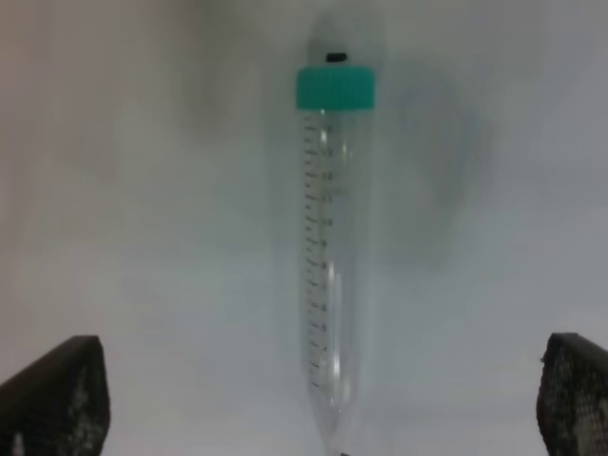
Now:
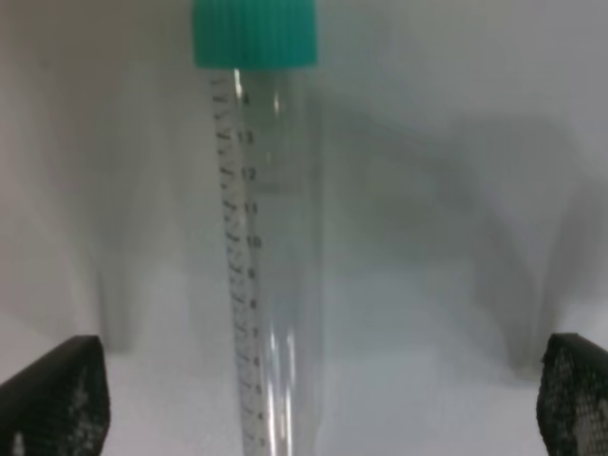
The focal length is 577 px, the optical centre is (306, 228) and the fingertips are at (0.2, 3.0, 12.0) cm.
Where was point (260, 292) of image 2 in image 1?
[329, 257]
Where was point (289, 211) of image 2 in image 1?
[353, 202]
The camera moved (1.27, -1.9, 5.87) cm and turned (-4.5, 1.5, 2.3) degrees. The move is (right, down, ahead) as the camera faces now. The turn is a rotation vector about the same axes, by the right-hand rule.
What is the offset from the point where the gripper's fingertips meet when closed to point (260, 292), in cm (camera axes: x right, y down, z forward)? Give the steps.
In image 1: (329, 257)
Lens distortion: small
Without the rotation = (329, 257) rotated by (4.5, -1.5, -2.3) degrees = (314, 211)
Disparity in y = 211 − 292 = -81 px
Pixels from centre = 211 − 228 = -17 px
Depth = (focal length × move down − pixels from centre × move ahead) ÷ disparity = (577 × (-1.9) − (-17) × 5.87) ÷ (-81) = (-1096.3 − (-99.79)) ÷ (-81) = -996.51 ÷ (-81) = 12.3 cm
Right of the camera = (x − centre x) × depth ÷ focal length = (260 − 306) × 12.3 ÷ 577 = -1.0 cm
Down from the camera = (y − centre y) × depth ÷ focal length = (292 − 228) × 12.3 ÷ 577 = 1.4 cm
From the fingertips = (right, down, depth) − fingertips = (-1.0, 1.4, 12.3) − (0.2, 3.0, 12.0) = (-1.2, -1.6, 0.3) cm
Between the fingers? maybe
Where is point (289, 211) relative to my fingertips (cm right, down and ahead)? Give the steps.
In image 1: (353, 202)
Lens distortion: small
Without the rotation = (353, 202) rotated by (4.5, -1.5, -2.3) degrees = (336, 155)
Disparity in y = 155 − 211 = -56 px
Pixels from centre = 155 − 228 = -73 px
Depth = (focal length × move down − pixels from centre × move ahead) ÷ disparity = (577 × (-1.9) − (-73) × 5.87) ÷ (-56) = (-1096.3 − (-428.51)) ÷ (-56) = -667.79 ÷ (-56) = 11.9 cm
Right of the camera = (x − centre x) × depth ÷ focal length = (289 − 306) × 11.9 ÷ 577 = -0.4 cm
Down from the camera = (y − centre y) × depth ÷ focal length = (211 − 228) × 11.9 ÷ 577 = -0.4 cm
From the fingertips = (right, down, depth) − fingertips = (-0.4, -0.4, 11.9) − (0.2, 3.0, 12.0) = (-0.6, -3.4, -0.1) cm
Between the fingers? no
